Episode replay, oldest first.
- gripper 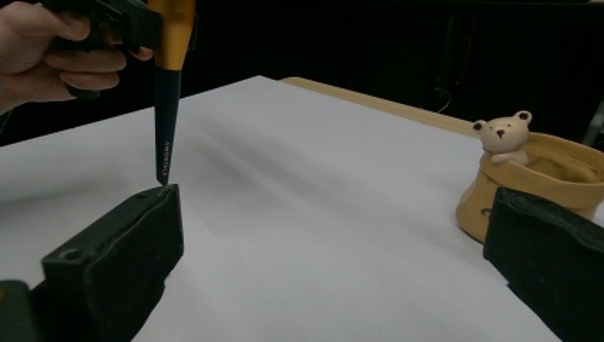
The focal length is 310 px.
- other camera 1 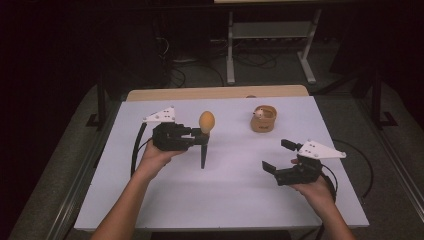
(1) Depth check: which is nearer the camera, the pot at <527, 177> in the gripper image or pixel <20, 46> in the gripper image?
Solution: The pot at <527, 177> in the gripper image
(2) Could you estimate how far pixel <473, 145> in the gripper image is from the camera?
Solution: 15.0 inches
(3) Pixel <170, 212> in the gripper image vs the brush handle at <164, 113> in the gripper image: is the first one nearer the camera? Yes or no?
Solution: Yes
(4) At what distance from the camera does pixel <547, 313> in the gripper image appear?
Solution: 2.8 inches
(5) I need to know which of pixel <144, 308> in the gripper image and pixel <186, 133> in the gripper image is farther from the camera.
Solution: Pixel <186, 133> in the gripper image
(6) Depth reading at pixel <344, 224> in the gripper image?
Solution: 10.9 inches
